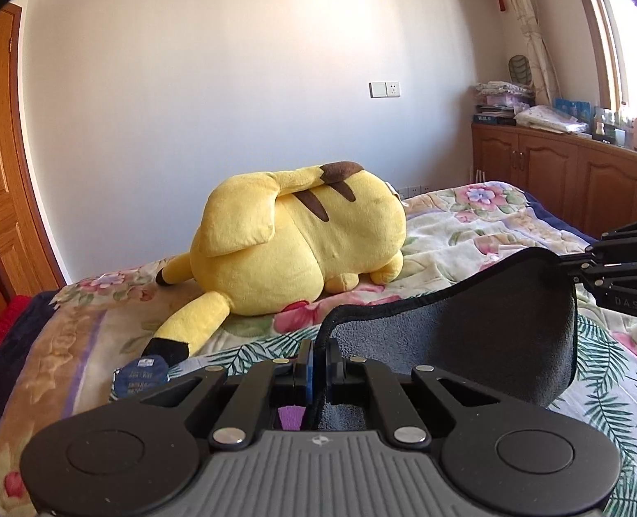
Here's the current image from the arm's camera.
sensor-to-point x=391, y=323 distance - 17cm
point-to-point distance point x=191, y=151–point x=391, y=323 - 138cm
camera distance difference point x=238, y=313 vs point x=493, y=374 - 28cm
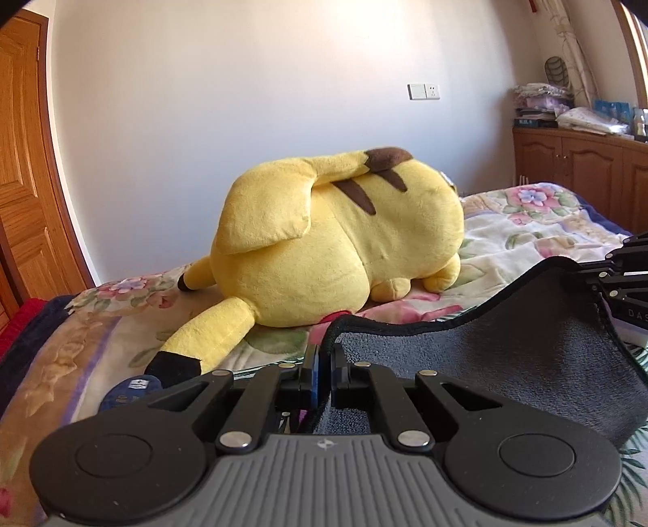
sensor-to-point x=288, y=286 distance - 36cm
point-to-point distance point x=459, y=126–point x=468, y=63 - 39cm
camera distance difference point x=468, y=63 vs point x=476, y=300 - 78cm
